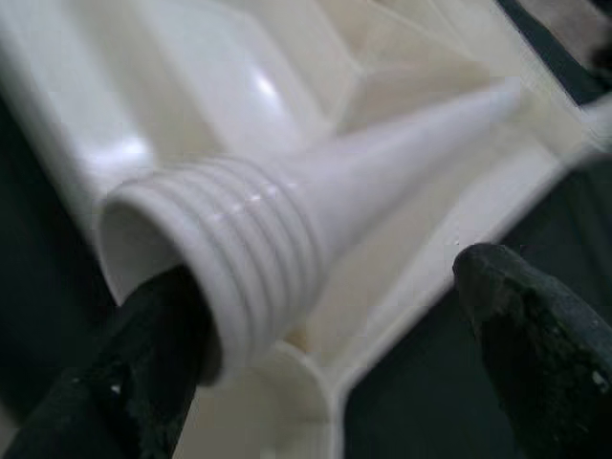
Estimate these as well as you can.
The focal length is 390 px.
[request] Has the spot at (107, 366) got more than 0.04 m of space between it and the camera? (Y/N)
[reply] Y
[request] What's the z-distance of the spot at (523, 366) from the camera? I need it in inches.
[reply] 2.8 in
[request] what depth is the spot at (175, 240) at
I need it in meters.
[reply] 0.068 m
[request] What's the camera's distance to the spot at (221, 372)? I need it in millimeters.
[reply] 79 mm
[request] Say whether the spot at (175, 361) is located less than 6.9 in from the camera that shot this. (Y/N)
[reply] Y
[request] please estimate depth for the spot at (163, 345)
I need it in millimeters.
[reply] 68 mm
